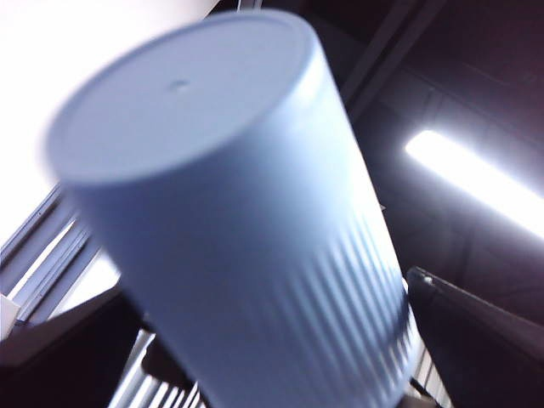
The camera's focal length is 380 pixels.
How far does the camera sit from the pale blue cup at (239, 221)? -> 7.4 centimetres.
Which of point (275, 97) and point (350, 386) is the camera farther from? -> Point (350, 386).
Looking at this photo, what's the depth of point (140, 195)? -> 7.0 centimetres.
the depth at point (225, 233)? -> 7.5 centimetres.
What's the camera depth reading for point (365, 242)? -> 9.3 centimetres.
